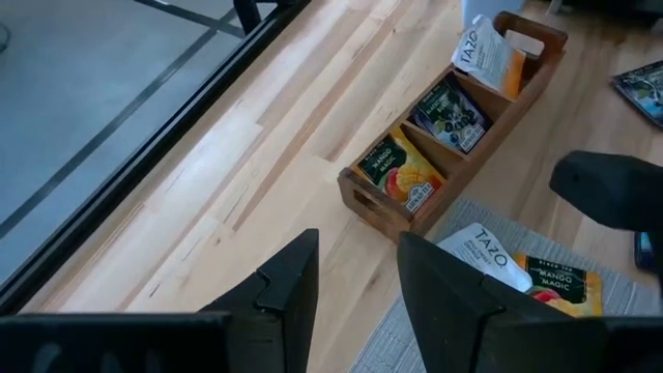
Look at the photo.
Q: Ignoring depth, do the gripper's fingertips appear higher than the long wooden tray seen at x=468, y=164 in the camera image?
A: No.
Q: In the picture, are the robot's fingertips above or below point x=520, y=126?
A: In the picture, the robot's fingertips are below point x=520, y=126.
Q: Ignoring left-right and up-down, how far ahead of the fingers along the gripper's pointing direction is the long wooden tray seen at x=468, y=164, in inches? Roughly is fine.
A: Moving straight along its axis, the tool tip reaches the level of the long wooden tray seen at x=468, y=164 after 7 inches.
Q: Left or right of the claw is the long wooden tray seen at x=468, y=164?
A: The long wooden tray seen at x=468, y=164 lies to the gripper's right.
